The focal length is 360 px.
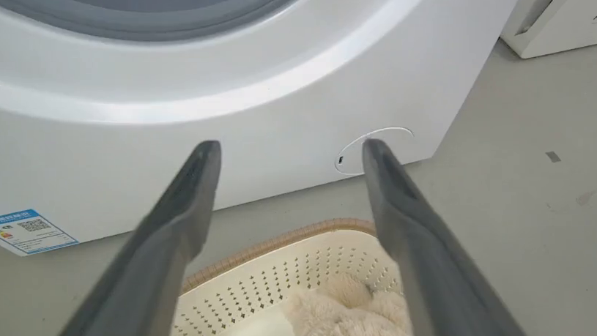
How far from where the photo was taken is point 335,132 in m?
0.436

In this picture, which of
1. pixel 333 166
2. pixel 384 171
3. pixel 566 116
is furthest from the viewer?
pixel 566 116

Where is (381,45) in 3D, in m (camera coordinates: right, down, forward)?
(0.078, -0.116, 0.331)

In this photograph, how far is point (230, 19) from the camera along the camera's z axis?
0.291m

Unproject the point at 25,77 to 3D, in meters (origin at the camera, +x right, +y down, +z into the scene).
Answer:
(-0.226, -0.074, 0.286)

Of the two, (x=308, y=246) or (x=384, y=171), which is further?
(x=308, y=246)

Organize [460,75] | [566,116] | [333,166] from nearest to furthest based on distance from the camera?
[460,75] → [333,166] → [566,116]

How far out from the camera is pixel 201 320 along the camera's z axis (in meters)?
0.413

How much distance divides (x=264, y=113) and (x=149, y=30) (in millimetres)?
136

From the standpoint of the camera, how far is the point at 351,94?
0.382m

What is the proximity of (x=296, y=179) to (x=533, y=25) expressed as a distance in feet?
1.861

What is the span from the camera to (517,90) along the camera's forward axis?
68.9 centimetres

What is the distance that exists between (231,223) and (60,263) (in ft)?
0.805

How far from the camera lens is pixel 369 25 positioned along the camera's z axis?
0.326m

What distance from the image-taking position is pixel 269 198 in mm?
564

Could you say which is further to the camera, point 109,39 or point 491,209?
point 491,209

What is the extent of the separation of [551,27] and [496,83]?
0.140 meters

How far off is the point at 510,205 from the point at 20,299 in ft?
2.360

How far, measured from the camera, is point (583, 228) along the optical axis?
0.542 m

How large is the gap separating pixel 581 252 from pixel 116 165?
0.629m

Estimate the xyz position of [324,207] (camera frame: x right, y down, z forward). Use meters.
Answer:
(0.038, 0.060, 0.560)

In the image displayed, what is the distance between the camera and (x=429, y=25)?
0.326 m

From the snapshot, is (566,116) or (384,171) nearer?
(384,171)
